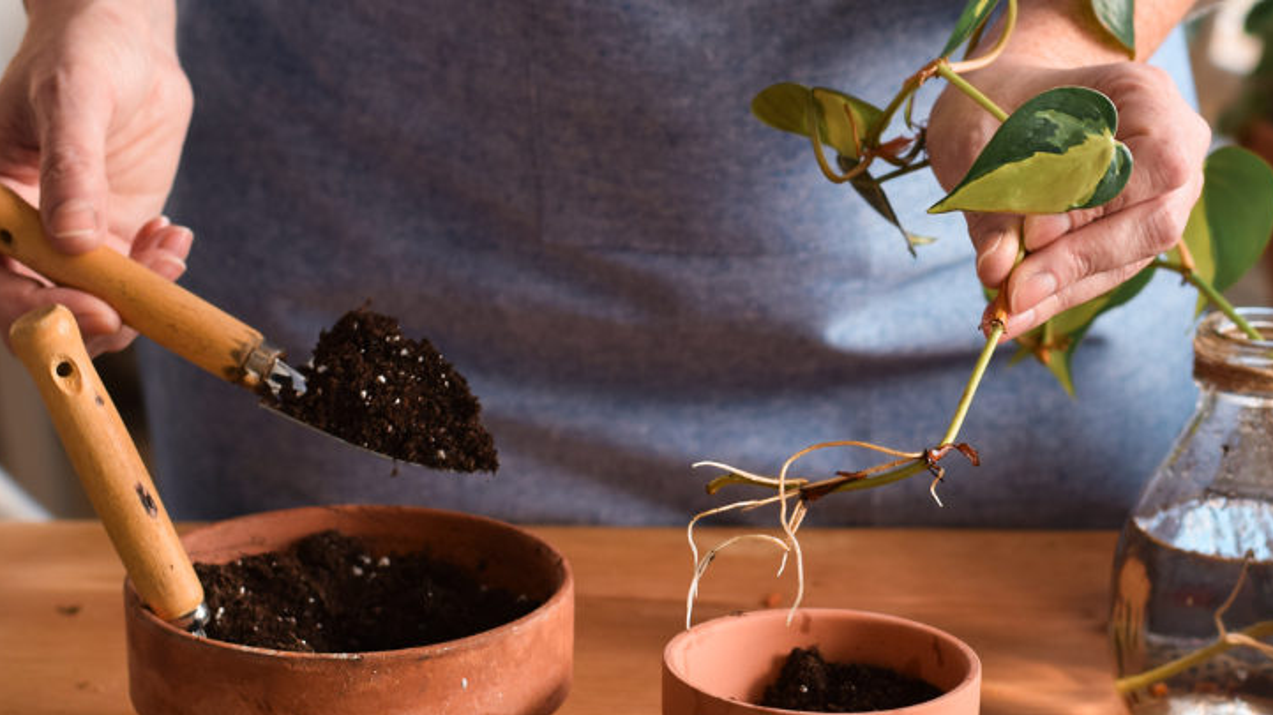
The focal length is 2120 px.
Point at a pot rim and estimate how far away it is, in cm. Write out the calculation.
Location: (396, 654)
Endpoints: (129, 597), (574, 585)
Size in pixels = sqrt((574 - 129)^2 + (597 - 585)^2) = 445 px
Physical size: about 12.7 cm
Depth = focal length * physical size / size in pixels = 2120 * 12.7 / 445 = 60.5 cm
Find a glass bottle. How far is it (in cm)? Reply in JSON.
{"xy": [1235, 541], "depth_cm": 69.6}
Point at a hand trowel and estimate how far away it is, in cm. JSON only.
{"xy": [158, 309], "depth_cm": 61.4}
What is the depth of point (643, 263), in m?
0.926
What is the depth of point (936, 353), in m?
0.955
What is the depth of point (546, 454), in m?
0.970
